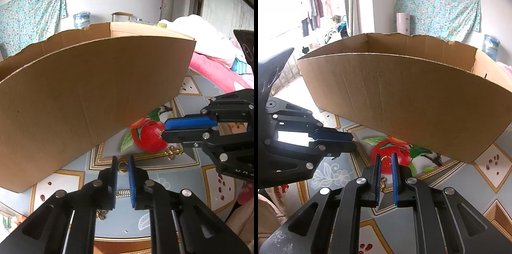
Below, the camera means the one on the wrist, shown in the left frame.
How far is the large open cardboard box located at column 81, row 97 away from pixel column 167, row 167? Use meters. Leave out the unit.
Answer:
0.113
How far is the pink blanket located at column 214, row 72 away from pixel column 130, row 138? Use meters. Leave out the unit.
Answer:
0.338
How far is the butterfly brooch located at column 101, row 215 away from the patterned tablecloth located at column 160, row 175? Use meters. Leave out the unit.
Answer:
0.074
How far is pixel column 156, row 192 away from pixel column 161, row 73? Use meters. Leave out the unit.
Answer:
0.113
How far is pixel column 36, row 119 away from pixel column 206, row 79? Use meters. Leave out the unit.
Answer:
0.345
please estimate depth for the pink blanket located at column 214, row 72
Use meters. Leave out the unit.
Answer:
0.262
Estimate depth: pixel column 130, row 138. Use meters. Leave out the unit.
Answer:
0.147
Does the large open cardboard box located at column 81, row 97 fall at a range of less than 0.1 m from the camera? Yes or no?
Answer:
yes
